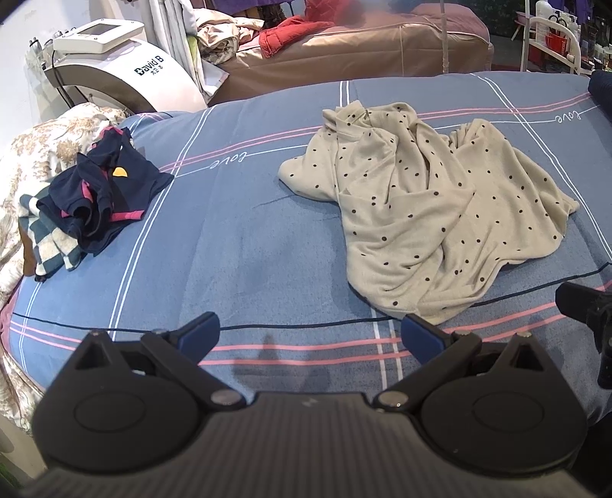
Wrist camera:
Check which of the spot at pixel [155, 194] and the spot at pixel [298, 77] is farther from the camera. spot at pixel [298, 77]
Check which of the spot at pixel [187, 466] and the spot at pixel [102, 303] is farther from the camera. spot at pixel [102, 303]
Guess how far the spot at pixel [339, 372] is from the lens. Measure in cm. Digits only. 21.9
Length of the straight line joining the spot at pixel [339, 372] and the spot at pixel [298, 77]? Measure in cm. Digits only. 118.8
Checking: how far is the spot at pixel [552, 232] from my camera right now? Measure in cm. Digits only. 22.6
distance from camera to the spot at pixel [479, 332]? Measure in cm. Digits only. 20.2
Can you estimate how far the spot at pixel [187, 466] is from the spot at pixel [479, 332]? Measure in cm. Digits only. 23.6
